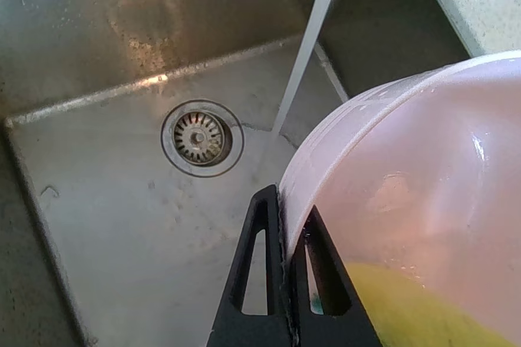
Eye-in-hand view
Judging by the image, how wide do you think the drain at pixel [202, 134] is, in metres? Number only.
0.116

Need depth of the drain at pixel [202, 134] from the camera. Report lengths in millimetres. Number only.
549

